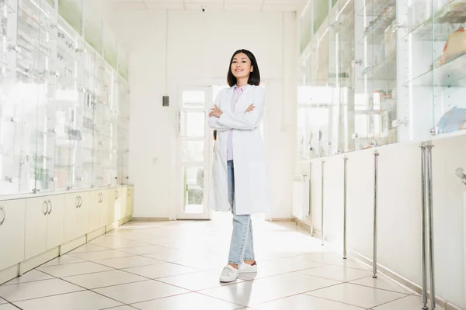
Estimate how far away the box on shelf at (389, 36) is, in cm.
290.8
